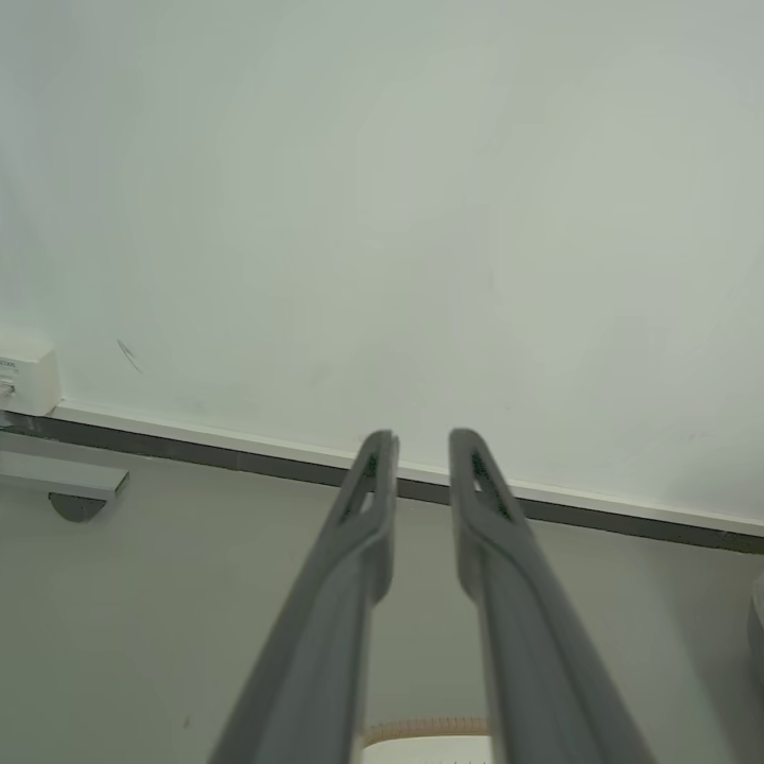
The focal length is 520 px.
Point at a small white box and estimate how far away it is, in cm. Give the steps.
Position in the image: (20, 375)
Opposite edges: (19, 340), (19, 412)
Apparent span = 412 - 340 = 72 px
Real span: about 10.0 cm
Depth = focal length * real span / apparent span = 520 * 10.0 / 72 = 72.2 cm
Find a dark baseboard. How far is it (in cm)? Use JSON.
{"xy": [76, 433], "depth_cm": 75.8}
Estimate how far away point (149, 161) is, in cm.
58.2
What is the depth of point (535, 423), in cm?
76.2
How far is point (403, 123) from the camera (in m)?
0.560
